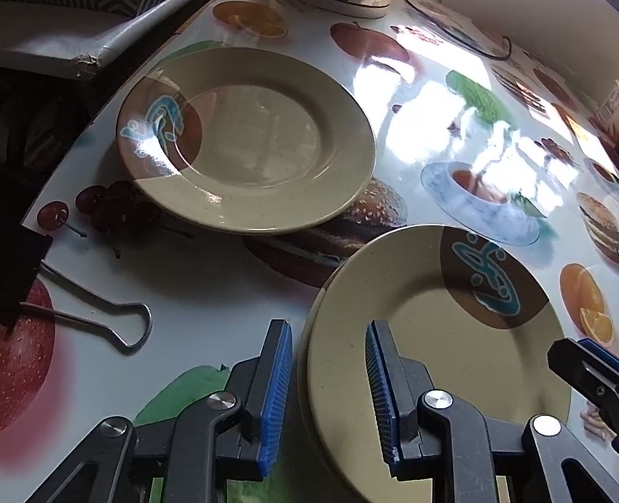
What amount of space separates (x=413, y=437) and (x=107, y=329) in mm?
129

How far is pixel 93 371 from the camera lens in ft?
0.417

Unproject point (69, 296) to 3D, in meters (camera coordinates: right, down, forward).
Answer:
(-0.109, 0.021, 0.138)

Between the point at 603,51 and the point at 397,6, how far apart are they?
0.477 metres

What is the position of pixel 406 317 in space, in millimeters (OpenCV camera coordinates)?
(45, 31, 163)

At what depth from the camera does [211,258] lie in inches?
6.55

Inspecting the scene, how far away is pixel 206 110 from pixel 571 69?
2.381 feet

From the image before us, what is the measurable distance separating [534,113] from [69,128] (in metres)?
0.631

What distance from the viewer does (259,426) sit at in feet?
0.236

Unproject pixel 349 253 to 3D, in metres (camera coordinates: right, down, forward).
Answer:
(0.021, 0.001, 0.187)

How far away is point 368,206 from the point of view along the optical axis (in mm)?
205

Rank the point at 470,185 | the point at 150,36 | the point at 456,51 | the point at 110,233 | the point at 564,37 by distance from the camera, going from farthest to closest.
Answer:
the point at 564,37 > the point at 456,51 > the point at 150,36 > the point at 470,185 > the point at 110,233

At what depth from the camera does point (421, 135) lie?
25.4 cm

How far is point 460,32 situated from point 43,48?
522mm

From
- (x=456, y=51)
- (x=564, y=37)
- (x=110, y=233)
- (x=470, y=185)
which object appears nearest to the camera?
(x=110, y=233)

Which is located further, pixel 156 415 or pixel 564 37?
pixel 564 37

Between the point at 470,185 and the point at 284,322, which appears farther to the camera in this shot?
the point at 470,185

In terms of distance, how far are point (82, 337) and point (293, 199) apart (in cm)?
12.0

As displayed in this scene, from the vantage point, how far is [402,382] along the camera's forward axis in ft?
0.275

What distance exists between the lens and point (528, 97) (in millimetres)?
374

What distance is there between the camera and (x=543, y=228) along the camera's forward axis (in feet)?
0.808

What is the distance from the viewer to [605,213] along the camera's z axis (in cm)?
30.1

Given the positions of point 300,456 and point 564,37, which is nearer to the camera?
point 300,456
